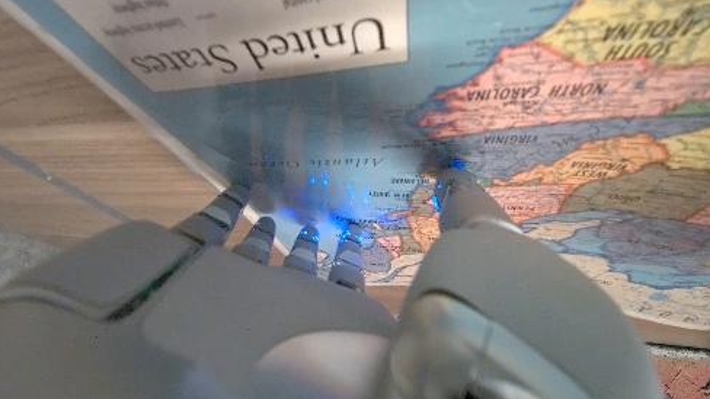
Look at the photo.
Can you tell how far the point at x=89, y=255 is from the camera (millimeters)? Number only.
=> 62
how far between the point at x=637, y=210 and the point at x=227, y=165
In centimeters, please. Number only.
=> 18.4
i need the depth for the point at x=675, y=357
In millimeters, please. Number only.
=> 526
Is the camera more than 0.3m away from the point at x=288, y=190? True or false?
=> false
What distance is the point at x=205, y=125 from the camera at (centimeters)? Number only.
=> 12.4
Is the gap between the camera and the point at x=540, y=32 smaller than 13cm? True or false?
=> true
